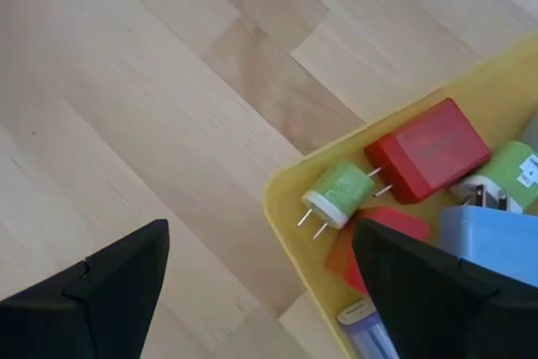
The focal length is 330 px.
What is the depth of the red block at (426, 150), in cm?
19.8
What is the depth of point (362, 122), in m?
0.228
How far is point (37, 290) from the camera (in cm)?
6.1
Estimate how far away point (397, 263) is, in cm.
8.2
